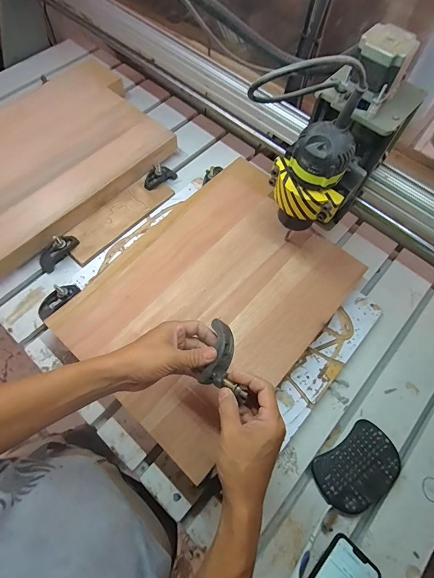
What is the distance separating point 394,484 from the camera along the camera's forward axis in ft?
1.73

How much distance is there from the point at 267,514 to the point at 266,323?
29.8 centimetres

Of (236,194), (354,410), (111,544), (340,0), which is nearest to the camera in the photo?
(111,544)

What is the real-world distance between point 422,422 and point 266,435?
385 millimetres

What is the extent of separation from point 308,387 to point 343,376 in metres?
0.08

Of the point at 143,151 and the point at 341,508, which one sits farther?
the point at 143,151

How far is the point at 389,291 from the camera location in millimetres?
682

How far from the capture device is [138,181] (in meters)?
0.74

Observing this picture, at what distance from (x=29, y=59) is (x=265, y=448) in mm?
1177

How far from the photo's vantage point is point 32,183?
26.55 inches

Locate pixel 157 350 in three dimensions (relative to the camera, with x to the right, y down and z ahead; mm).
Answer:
(-73, 77, 401)

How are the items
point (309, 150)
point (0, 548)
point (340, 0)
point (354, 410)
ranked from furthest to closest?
point (340, 0) → point (354, 410) → point (309, 150) → point (0, 548)

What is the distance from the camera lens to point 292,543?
19.16 inches

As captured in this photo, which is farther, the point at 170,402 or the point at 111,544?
the point at 170,402

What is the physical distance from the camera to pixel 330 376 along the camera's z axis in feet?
1.89

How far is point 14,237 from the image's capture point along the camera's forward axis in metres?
0.62

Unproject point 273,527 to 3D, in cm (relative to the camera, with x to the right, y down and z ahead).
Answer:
(8.8, 37.4, 50.8)

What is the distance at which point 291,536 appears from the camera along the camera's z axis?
0.49 metres

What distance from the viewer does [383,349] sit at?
622mm

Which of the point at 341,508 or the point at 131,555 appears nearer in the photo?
the point at 131,555

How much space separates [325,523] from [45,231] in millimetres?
704

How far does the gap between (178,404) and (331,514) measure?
28.9 centimetres

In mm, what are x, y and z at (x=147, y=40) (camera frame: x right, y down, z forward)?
(-143, -514, 668)
